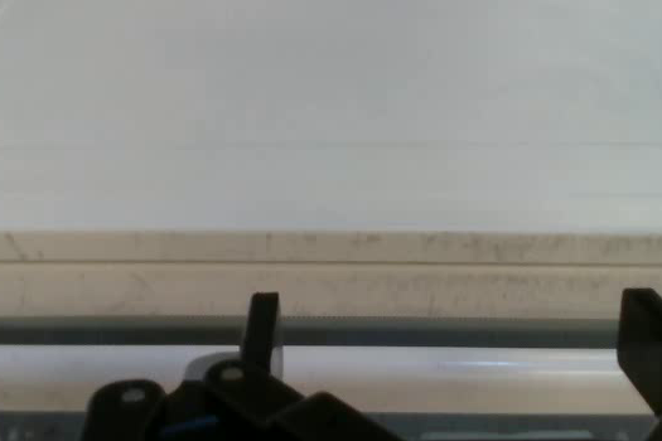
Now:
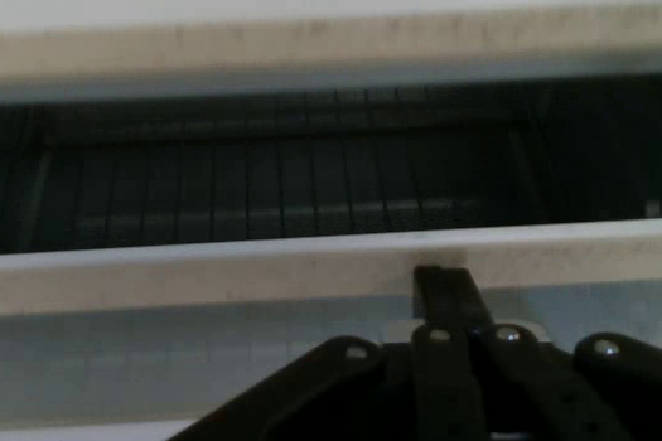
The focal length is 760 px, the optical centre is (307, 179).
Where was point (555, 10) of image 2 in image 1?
[543, 243]
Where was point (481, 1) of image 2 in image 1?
[488, 234]
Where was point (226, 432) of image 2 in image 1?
on the gripper
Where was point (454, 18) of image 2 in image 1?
[468, 245]
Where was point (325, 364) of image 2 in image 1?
on the gripper
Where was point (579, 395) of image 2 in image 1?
on the gripper
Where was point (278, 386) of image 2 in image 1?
on the gripper
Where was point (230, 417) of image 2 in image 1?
on the gripper
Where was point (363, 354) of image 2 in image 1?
on the gripper
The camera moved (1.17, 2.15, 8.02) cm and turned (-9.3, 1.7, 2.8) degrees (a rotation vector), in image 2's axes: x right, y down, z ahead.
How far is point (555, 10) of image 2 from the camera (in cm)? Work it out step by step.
Same point in image 1: (543, 243)
Lens distortion: small
With the camera's turn undone = (543, 243) rotated by (9.3, -1.7, -2.8) degrees = (518, 108)
Disparity in y = 108 - 10 = 98 px
Pixels from centre = 108 - 179 = -71 px
Depth = (focal length * move down - pixels from centre * move ahead) / disparity = (760 * 2.15 - (-71) * 8.02) / 98 = (1634 - (-569.42)) / 98 = 2203.42 / 98 = 22.5 cm
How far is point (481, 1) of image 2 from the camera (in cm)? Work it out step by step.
Same point in image 1: (488, 234)
Lens distortion: small
With the camera's turn undone = (488, 234) rotated by (9.3, -1.7, -2.8) degrees = (464, 102)
Disparity in y = 102 - 1 = 101 px
Pixels from centre = 102 - 179 = -77 px
Depth = (focal length * move down - pixels from centre * move ahead) / disparity = (760 * 2.15 - (-77) * 8.02) / 101 = (1634 - (-617.54)) / 101 = 2251.54 / 101 = 22.3 cm
